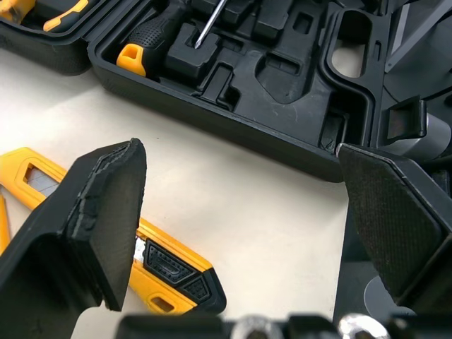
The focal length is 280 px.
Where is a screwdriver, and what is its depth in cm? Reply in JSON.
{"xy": [150, 42], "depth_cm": 18.3}
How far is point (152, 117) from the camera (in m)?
0.19
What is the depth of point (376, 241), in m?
0.08
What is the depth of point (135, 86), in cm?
17.5
